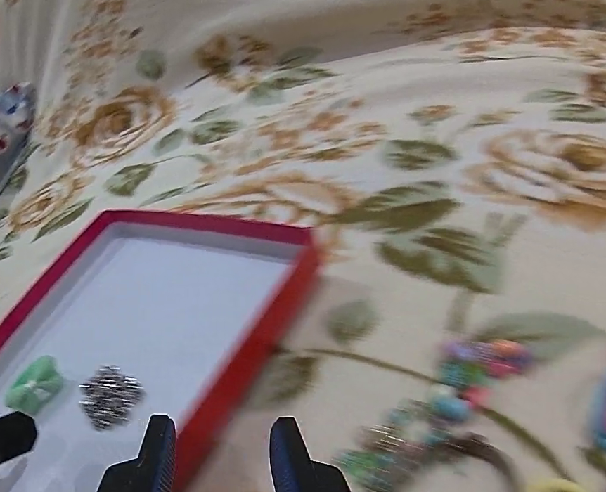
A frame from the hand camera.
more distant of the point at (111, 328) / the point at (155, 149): point at (155, 149)
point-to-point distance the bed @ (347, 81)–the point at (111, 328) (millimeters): 350
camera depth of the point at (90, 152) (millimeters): 565
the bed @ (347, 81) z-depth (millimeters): 453
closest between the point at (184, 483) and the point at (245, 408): point at (184, 483)
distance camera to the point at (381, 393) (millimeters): 196
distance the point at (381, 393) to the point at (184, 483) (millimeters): 105
